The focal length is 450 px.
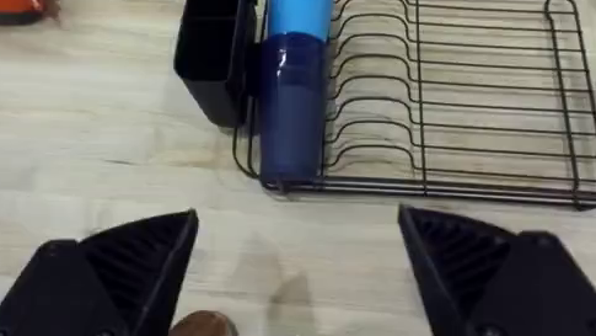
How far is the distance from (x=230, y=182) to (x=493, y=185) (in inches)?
11.27

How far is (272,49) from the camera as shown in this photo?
45.4 centimetres

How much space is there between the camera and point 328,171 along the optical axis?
1.639 feet

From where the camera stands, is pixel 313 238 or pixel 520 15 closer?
pixel 313 238

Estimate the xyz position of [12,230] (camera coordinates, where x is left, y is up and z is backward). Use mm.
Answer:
(310, -68, -483)

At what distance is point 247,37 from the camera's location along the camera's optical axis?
47.4 centimetres

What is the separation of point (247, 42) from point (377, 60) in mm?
169

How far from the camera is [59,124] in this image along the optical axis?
528 millimetres

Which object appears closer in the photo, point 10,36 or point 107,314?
point 107,314

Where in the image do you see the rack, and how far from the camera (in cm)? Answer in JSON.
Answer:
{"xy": [471, 96], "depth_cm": 53.1}

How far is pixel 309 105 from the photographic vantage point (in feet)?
1.440

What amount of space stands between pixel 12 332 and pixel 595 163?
55.4 cm

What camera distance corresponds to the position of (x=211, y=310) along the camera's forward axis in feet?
1.477

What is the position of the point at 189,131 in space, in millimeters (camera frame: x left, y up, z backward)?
(126, 43, -522)

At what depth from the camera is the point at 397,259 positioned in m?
0.465

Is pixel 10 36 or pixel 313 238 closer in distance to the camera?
pixel 313 238

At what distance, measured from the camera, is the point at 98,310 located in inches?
5.32

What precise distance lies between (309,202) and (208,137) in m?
0.140
